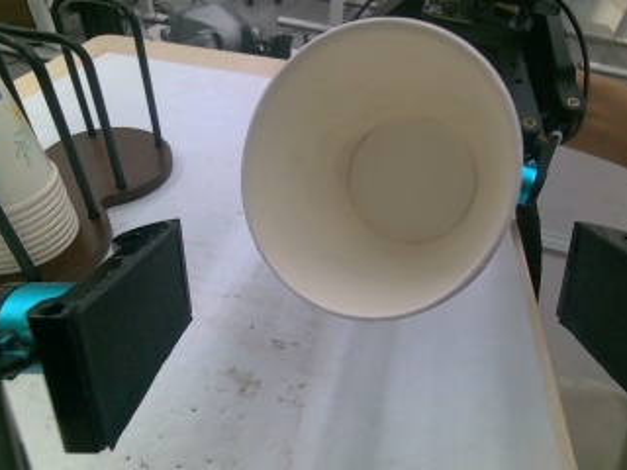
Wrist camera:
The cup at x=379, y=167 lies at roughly 17 centimetres from the camera.
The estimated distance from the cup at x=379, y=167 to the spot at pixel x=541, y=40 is 9 centimetres.
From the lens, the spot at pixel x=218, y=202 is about 36 centimetres away.
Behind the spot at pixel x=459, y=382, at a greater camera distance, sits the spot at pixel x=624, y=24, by 273 centimetres.
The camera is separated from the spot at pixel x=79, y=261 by 29 centimetres.
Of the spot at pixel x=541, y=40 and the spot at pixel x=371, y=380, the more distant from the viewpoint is the spot at pixel x=371, y=380.
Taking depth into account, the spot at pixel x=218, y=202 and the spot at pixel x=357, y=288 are 25 centimetres apart.
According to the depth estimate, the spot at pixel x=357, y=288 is 12 centimetres from the camera.
